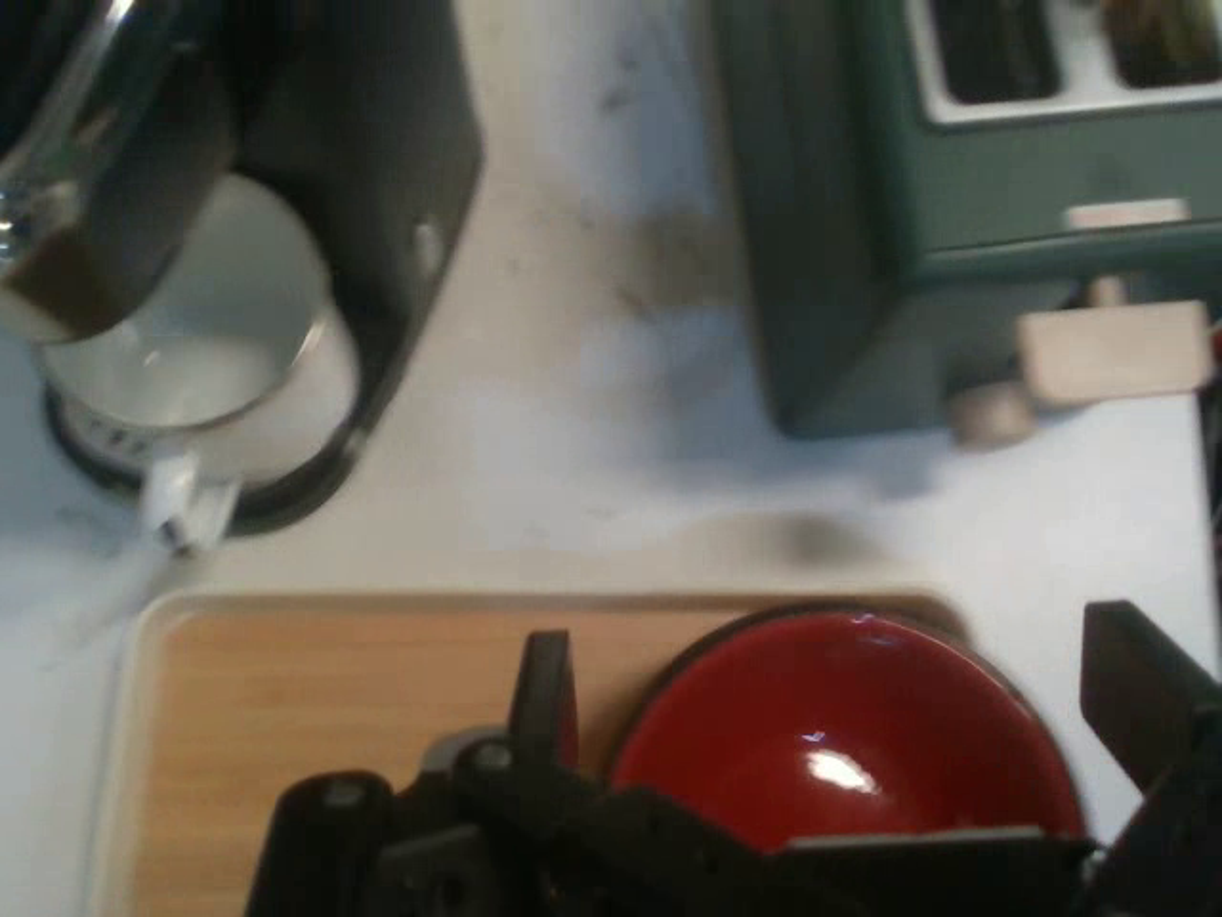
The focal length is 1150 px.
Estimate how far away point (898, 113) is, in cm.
31.0
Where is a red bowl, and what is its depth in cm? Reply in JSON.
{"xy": [850, 734], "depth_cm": 40.4}
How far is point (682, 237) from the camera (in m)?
0.468
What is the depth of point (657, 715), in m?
0.358
